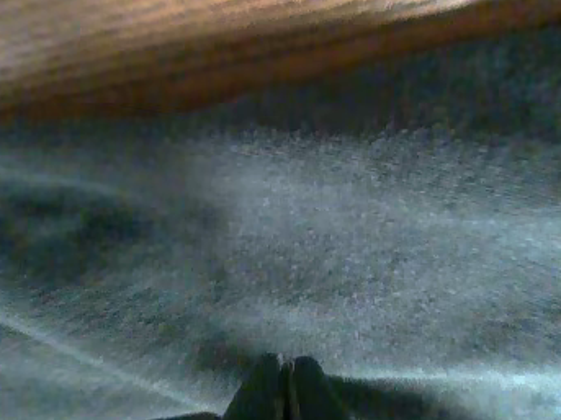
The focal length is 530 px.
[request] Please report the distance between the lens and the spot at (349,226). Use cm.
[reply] Approximately 11.9 centimeters
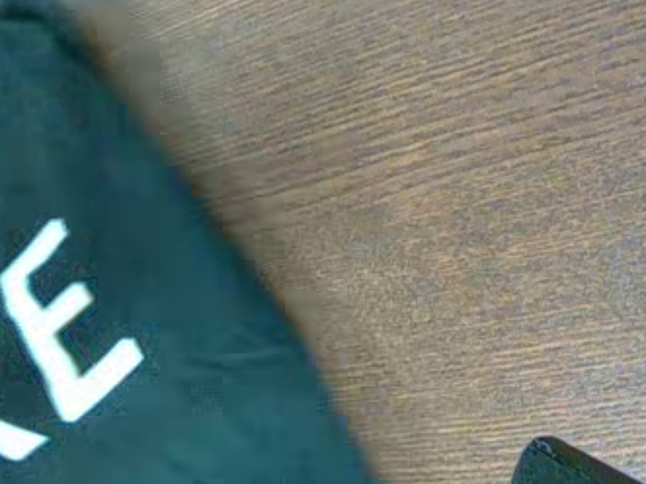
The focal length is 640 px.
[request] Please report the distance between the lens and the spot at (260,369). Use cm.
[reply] Approximately 25.7 centimeters
